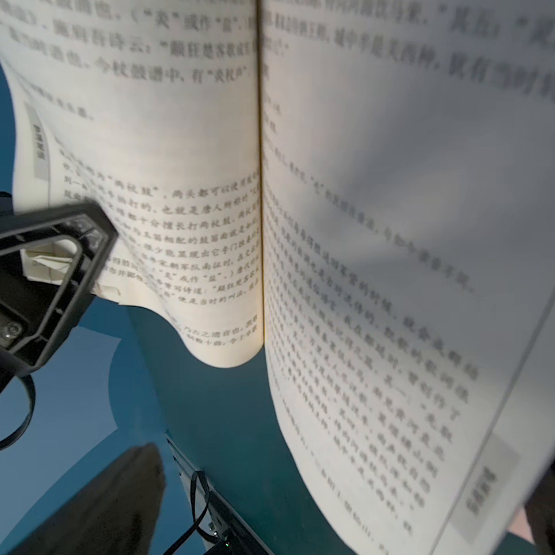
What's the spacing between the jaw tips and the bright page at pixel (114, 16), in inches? ~4.4 inches
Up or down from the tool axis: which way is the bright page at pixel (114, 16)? up
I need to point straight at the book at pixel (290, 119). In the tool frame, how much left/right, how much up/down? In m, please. 0.011 metres left, then 0.073 metres up
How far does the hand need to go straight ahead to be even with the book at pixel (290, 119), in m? ~0.048 metres
